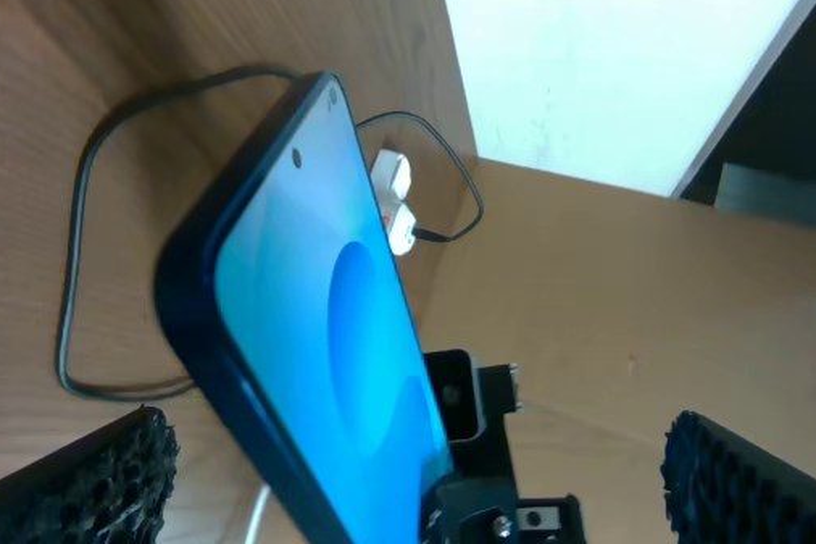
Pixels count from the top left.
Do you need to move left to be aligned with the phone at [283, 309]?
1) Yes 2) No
1

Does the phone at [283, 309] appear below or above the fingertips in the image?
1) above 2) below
1

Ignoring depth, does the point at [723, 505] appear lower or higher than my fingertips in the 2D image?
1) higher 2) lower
2

